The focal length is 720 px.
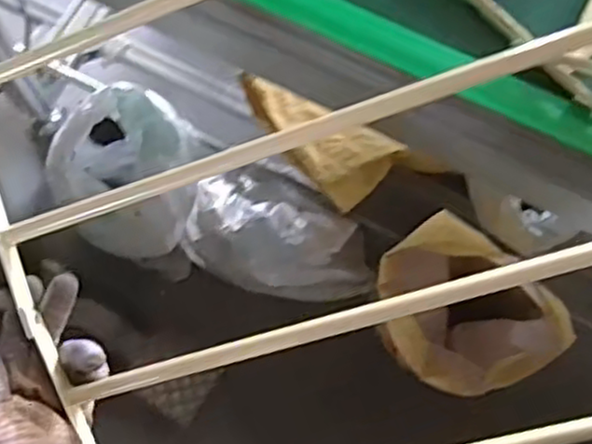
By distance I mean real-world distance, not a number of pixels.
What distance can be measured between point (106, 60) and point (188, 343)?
0.713 meters

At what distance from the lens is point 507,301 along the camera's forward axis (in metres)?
1.249

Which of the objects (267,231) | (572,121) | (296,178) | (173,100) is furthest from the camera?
(173,100)

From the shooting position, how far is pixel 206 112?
1.685 metres

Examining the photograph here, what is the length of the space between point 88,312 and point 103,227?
21.1cm

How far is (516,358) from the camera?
109.2 cm

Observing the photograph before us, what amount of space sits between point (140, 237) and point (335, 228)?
0.405 metres

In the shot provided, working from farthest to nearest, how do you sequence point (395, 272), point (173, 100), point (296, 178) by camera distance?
point (173, 100)
point (296, 178)
point (395, 272)

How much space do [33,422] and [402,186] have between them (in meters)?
1.088

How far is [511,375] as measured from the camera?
3.581 feet

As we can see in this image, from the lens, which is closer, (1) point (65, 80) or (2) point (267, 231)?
(2) point (267, 231)

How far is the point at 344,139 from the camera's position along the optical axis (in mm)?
1368

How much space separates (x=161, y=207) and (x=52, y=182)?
216mm

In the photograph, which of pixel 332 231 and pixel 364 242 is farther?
pixel 364 242

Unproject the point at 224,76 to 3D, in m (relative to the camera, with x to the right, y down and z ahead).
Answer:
(-0.162, -0.327, 1.613)

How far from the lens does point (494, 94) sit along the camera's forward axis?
0.696 metres

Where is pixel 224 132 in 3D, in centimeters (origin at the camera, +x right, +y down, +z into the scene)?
(-17.1, -21.2, 169.7)

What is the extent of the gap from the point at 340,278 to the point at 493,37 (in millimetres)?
858

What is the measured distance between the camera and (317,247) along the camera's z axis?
1.327m

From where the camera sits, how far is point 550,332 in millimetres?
1075

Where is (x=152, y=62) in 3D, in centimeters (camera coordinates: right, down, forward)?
(-32.7, -36.2, 162.3)

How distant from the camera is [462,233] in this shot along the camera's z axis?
116.3 centimetres

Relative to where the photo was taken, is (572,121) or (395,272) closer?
(572,121)
